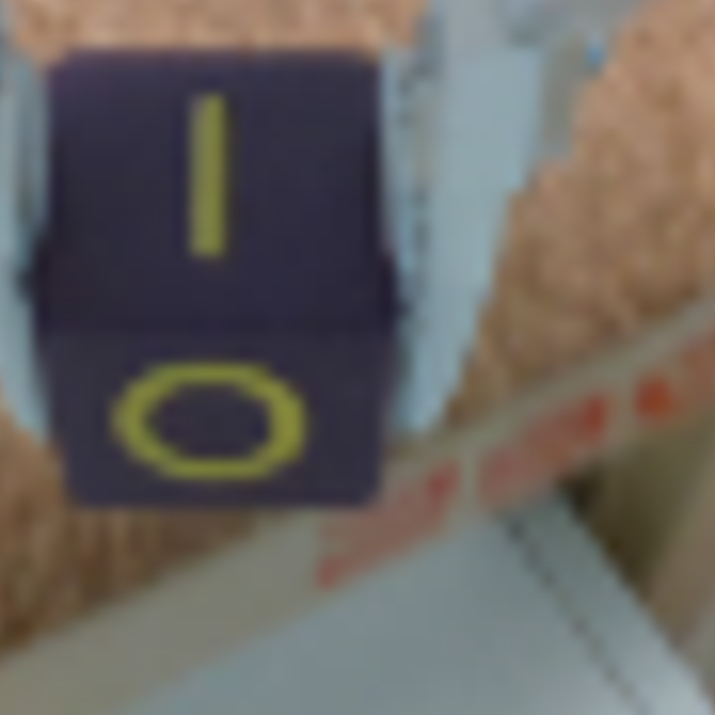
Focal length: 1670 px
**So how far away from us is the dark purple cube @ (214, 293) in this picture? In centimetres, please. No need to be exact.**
17 centimeters

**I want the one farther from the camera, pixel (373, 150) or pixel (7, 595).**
Pixel (7, 595)

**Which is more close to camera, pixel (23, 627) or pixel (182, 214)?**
Pixel (182, 214)

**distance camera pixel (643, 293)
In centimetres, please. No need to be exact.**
24 centimeters

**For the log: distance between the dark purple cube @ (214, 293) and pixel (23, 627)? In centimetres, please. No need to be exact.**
7 centimeters

